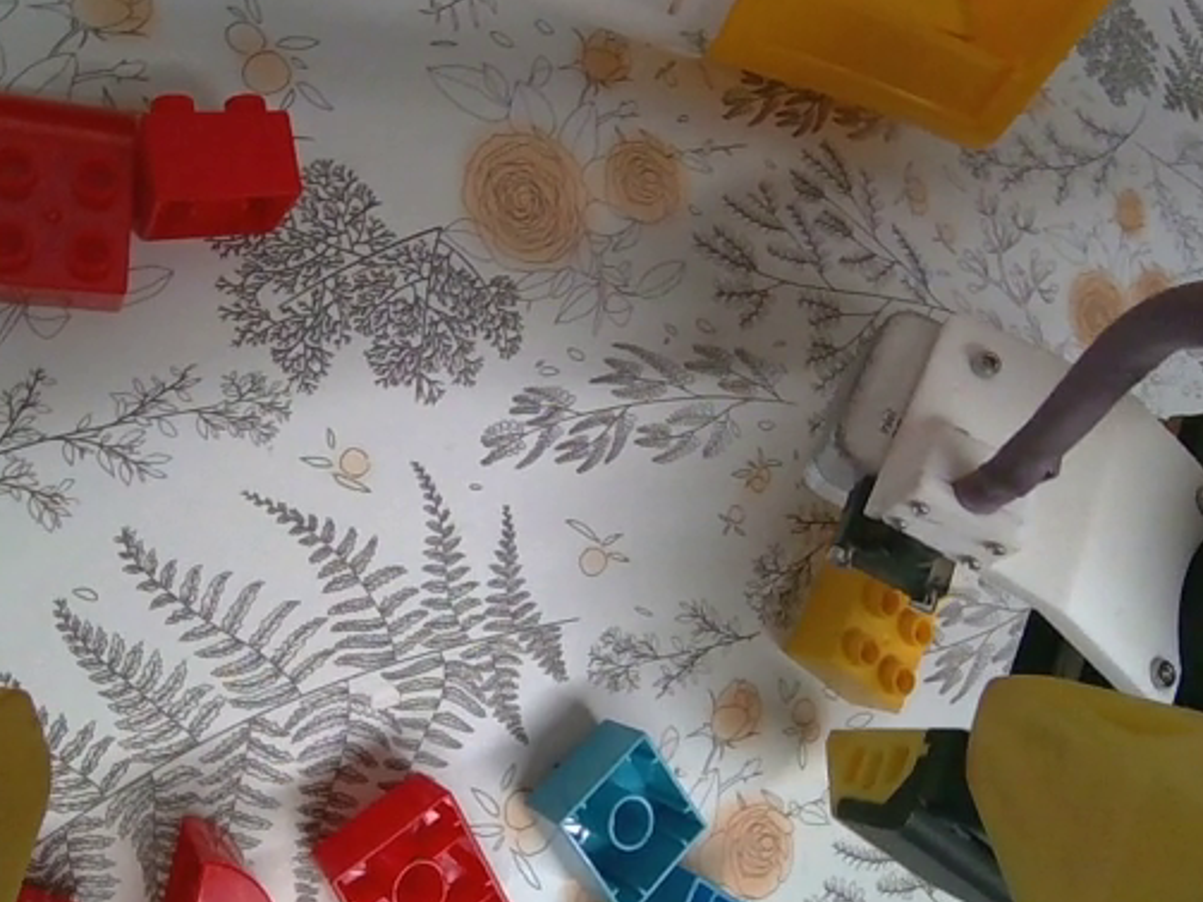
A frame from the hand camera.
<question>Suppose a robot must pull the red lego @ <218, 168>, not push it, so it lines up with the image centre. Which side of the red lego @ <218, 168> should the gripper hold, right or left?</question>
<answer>Right.</answer>
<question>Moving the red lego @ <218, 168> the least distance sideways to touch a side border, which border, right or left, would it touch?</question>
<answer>Left.</answer>
